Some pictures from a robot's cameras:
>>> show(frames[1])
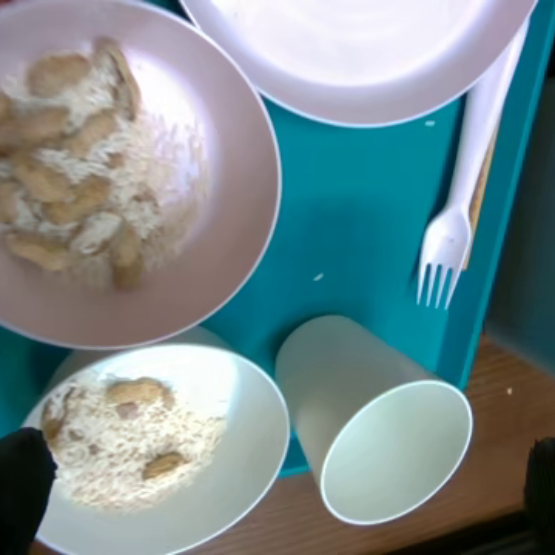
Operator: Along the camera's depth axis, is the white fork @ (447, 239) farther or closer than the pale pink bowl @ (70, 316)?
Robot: farther
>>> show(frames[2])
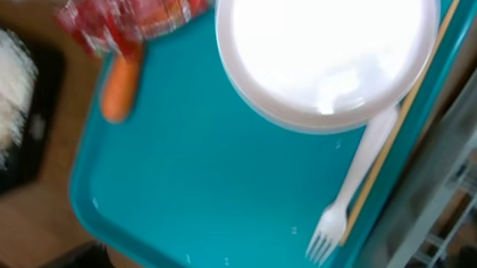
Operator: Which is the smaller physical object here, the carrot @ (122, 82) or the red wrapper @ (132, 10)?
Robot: the carrot
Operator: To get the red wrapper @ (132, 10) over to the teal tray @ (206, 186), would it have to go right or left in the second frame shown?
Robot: right
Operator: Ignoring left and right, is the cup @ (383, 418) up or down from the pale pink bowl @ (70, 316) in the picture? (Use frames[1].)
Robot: down
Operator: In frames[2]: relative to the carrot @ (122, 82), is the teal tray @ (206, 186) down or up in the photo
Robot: down
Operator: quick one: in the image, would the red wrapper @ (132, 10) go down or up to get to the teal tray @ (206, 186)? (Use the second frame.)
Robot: down
